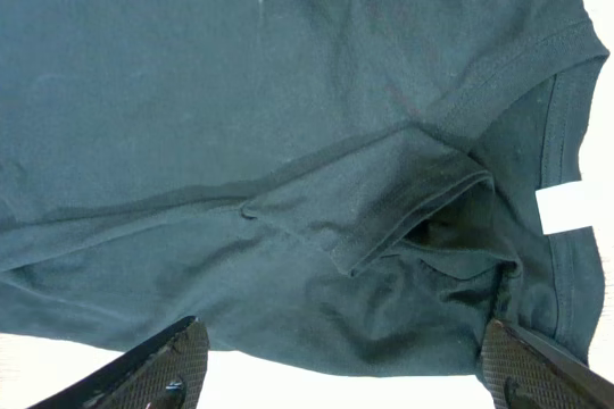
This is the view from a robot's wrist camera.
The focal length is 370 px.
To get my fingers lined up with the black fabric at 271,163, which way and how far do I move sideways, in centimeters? left by 5.3 centimeters
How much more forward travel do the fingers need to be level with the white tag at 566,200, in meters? 0.133 meters
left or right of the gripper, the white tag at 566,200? right
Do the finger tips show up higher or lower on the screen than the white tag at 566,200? lower
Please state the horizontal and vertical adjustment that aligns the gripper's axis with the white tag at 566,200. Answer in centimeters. right by 13.5 centimeters, then down by 2.0 centimeters
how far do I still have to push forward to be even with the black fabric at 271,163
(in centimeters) 17.9 centimeters
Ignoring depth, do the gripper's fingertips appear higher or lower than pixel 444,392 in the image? higher
